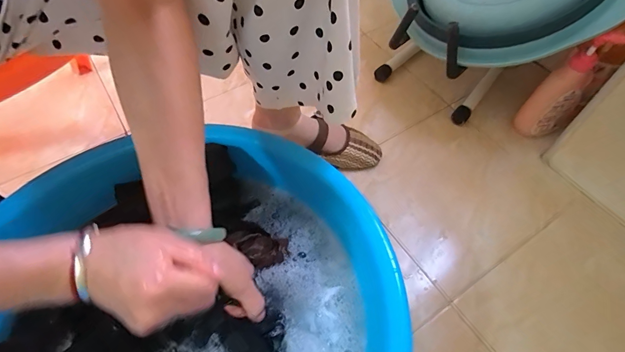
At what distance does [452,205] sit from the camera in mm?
620

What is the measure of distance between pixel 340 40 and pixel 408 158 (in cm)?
37.9

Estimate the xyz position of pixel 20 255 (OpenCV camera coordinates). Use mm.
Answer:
(-212, 57, 267)

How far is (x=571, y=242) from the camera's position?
0.559 metres

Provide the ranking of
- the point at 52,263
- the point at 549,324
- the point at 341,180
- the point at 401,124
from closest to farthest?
1. the point at 52,263
2. the point at 341,180
3. the point at 549,324
4. the point at 401,124

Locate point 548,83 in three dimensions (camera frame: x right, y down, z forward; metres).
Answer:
(0.422, -0.166, 0.616)

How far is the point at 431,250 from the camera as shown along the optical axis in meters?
0.572

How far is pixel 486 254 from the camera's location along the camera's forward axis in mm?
564

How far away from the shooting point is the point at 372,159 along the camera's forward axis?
0.653 meters

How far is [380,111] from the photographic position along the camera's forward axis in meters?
0.751

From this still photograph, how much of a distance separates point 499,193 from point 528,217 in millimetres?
61

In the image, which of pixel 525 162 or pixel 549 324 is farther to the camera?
pixel 525 162

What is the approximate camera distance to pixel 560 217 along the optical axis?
58.7 centimetres

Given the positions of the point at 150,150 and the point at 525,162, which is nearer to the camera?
the point at 150,150

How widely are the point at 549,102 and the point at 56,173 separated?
31.22 inches

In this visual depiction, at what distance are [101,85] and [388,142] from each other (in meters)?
0.625

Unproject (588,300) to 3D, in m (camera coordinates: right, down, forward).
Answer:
(0.413, 0.185, 0.513)

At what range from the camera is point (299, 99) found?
1.665ft

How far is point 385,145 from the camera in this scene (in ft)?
2.296

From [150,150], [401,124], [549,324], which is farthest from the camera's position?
[401,124]

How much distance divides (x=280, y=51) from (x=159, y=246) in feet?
0.799

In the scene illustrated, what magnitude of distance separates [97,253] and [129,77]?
14.9cm

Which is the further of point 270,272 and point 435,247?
point 435,247
